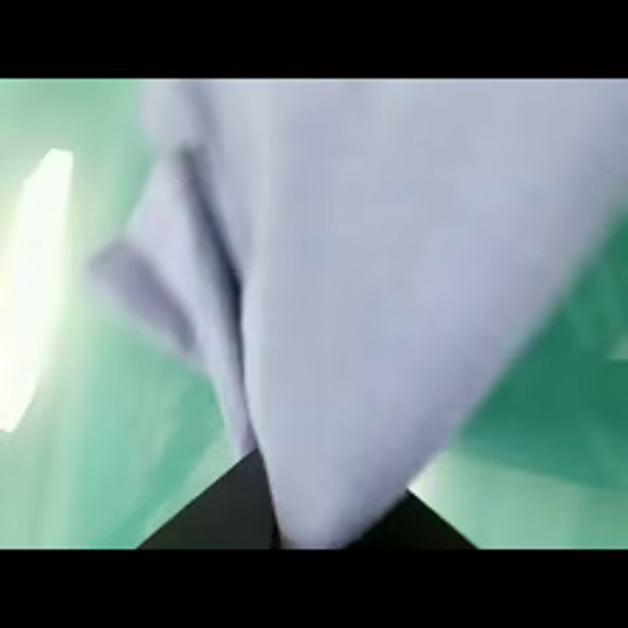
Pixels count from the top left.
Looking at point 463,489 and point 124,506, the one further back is point 124,506.
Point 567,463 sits 11.1 inches from the camera.
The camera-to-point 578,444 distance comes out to 11.0 inches.
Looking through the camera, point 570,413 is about 11.0 inches away.
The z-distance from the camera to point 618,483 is 10.8 inches.
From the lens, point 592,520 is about 11.1 inches away.
